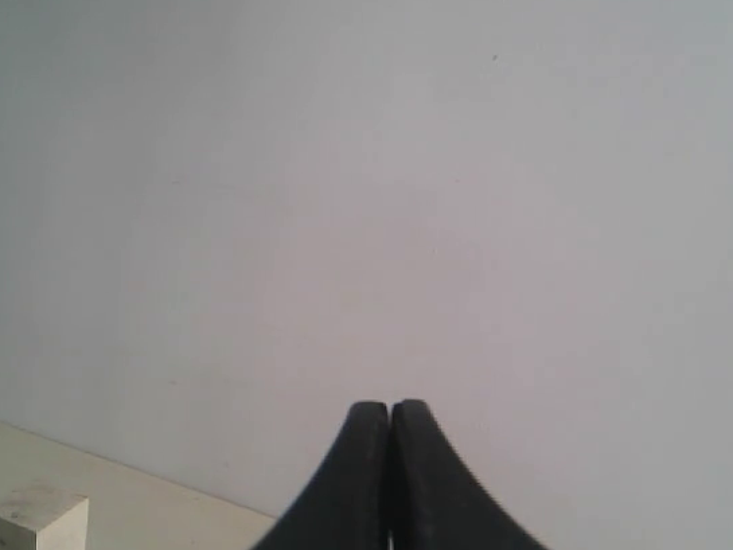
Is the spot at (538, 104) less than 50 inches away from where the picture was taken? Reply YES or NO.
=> YES
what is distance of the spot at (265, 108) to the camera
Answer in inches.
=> 27.1 inches
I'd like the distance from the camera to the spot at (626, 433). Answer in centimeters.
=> 62.0 centimeters
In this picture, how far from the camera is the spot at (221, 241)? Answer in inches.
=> 29.0 inches
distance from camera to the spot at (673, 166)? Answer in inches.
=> 22.3 inches
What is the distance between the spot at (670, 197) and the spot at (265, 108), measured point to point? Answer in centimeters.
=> 40.0 centimeters
